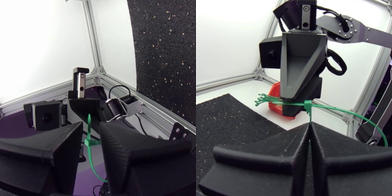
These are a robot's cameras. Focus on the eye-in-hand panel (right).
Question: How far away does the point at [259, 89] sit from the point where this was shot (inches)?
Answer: about 31.9in

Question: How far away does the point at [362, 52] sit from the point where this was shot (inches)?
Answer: about 26.6in

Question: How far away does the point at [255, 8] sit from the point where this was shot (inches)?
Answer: about 25.2in

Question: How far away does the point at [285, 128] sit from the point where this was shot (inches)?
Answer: about 22.0in

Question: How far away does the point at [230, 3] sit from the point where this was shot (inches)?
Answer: about 18.9in

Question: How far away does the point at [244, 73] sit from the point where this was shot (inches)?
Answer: about 33.8in

